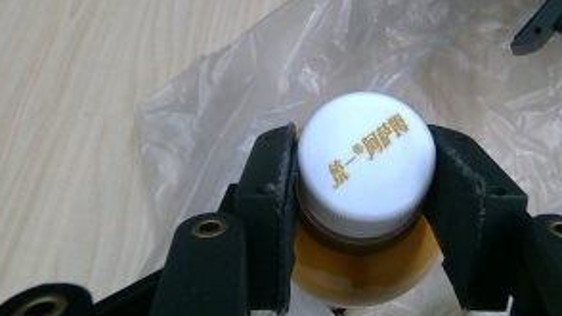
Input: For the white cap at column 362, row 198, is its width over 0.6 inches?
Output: yes
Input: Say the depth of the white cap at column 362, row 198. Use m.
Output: 0.084 metres
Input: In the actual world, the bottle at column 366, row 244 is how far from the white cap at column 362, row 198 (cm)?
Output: 1.3 centimetres
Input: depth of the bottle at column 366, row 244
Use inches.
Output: 3.6 inches
